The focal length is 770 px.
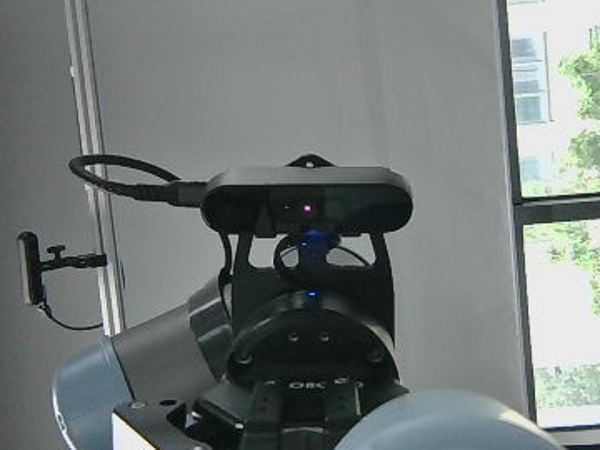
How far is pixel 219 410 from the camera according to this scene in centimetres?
27.9

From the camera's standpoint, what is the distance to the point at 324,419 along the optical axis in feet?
0.837

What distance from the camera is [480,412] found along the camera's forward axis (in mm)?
134

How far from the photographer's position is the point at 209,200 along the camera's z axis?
320mm

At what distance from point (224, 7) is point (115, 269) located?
103.7 cm

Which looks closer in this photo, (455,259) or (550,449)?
(550,449)

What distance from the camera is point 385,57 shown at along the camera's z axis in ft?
7.091

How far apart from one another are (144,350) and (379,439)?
1.065 feet

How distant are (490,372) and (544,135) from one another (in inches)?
29.57

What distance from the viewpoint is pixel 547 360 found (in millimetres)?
2420

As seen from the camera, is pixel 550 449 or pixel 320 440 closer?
pixel 550 449

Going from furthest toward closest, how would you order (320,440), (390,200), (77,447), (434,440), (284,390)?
1. (77,447)
2. (390,200)
3. (284,390)
4. (320,440)
5. (434,440)

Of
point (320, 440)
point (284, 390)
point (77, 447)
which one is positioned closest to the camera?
point (320, 440)

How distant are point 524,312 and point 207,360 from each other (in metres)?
1.910

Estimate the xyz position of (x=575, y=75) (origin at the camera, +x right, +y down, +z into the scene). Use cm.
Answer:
(84.6, -46.0, 228.5)

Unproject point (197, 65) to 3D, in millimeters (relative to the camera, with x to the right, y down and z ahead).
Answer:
(-292, -461, 2284)

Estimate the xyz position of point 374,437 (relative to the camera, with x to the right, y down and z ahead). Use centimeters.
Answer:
(1.3, 3.7, 13.5)

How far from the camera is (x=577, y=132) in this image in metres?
2.305

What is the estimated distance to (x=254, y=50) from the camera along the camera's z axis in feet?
7.356

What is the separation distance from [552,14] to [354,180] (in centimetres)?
219.7

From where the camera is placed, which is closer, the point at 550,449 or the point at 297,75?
the point at 550,449

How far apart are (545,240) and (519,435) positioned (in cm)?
236.1

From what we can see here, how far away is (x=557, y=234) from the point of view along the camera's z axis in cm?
236.0
